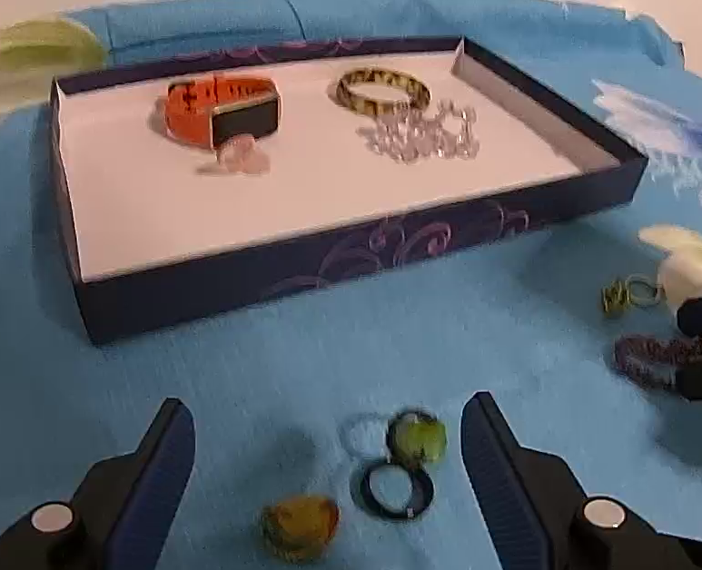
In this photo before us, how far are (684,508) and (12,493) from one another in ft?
0.72

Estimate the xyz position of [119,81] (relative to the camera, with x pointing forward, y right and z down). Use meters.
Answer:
(0.295, -0.136, -0.120)

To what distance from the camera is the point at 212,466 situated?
0.16m

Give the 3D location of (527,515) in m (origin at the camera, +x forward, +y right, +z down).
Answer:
(0.080, 0.028, 0.036)

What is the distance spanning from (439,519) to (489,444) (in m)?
0.07

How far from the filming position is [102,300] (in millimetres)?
171

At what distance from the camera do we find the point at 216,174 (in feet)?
0.88

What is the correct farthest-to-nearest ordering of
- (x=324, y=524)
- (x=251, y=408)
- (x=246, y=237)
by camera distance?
1. (x=246, y=237)
2. (x=251, y=408)
3. (x=324, y=524)

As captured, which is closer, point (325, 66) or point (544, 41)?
point (325, 66)

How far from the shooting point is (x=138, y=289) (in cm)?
17.6

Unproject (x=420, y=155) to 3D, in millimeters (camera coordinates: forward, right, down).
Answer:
(304, 39, -72)

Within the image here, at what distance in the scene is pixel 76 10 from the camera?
0.33 metres

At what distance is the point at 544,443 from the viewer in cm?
17.8

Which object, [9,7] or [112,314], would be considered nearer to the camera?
[112,314]

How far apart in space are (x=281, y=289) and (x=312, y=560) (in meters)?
0.10

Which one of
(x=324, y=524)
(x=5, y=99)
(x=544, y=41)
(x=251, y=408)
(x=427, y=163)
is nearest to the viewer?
(x=324, y=524)

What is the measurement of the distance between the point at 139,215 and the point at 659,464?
9.34 inches

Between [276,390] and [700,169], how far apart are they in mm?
355

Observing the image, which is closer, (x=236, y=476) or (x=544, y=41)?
(x=236, y=476)

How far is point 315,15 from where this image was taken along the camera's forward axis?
39.8cm

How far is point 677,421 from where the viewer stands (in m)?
0.19

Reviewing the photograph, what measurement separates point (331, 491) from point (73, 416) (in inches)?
3.37

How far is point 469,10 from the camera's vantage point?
1.508 feet
